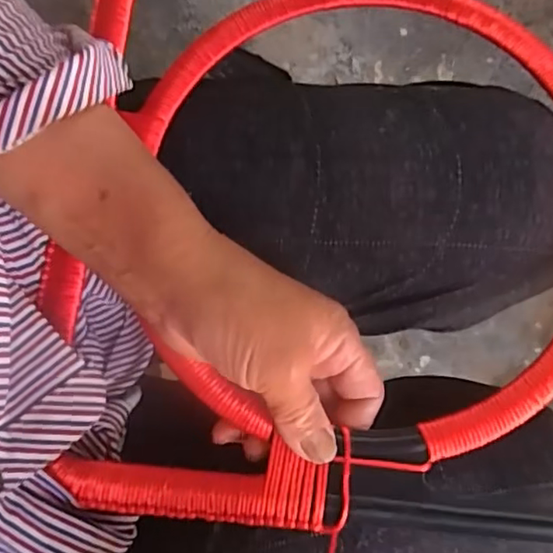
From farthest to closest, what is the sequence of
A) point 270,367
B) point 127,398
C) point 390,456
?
point 127,398
point 390,456
point 270,367

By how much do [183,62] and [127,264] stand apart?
0.428ft

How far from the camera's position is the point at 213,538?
30.7cm

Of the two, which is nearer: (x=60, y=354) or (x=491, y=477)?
(x=60, y=354)

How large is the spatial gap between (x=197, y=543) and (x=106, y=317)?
133 millimetres

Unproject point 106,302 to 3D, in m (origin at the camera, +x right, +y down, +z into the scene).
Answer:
(-0.097, 0.015, 0.349)

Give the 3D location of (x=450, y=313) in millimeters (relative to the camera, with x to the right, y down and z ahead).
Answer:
(105, 22, 351)

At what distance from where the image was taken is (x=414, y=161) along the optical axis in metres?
0.304

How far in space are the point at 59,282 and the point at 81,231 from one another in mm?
45

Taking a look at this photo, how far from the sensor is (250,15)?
0.344 metres

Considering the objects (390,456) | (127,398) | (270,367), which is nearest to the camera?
(270,367)

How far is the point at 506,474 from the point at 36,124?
1.014 ft

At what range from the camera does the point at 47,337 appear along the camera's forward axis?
0.930ft

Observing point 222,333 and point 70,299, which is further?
point 70,299

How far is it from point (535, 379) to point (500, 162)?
4.44 inches

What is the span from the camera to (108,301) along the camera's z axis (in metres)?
0.349

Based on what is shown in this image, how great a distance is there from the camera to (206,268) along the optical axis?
0.874 ft

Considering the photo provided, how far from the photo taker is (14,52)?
276mm

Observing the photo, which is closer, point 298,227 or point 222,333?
point 222,333

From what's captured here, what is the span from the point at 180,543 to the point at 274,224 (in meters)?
0.169

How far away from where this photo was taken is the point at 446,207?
0.306m

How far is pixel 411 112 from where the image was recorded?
31.3cm

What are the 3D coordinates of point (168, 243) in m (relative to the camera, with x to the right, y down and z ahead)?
(-0.048, -0.015, 0.267)
